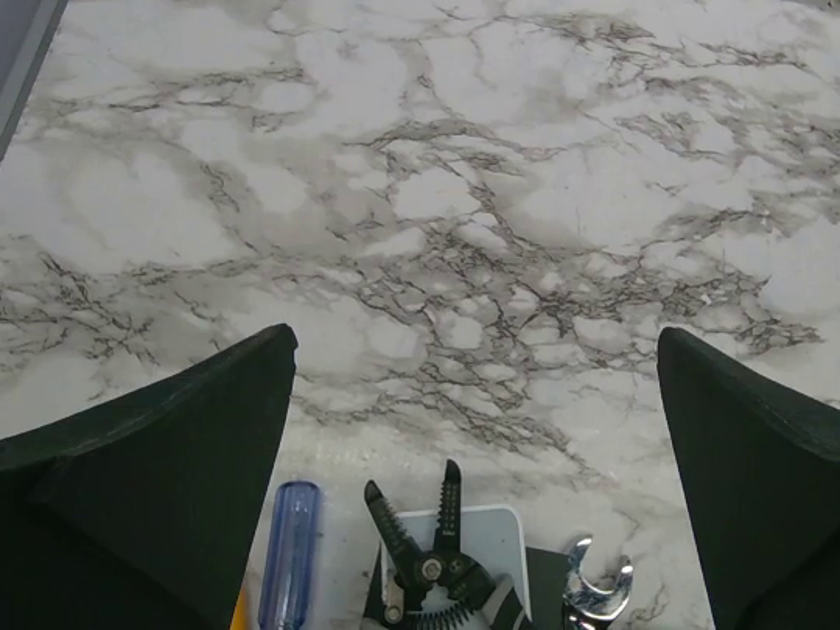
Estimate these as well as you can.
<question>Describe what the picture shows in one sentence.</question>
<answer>Two dark gripper fingers reach over a marble-patterned surface with a clear blue handle, a black plier-like tool over a pale tray, and a shiny open-ended wrench near the bottom edge.</answer>
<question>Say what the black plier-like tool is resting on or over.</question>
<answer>The black plier-like tool is over a light-coloured tray.</answer>
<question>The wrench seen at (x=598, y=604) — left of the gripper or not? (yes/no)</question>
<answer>no</answer>
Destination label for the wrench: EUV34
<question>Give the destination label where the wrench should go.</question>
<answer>The wrench should go to EUV34.</answer>
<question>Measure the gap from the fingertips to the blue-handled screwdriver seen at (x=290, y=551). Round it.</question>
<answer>22 cm</answer>
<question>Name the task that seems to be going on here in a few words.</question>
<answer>Sorting or picking up hand tools.</answer>
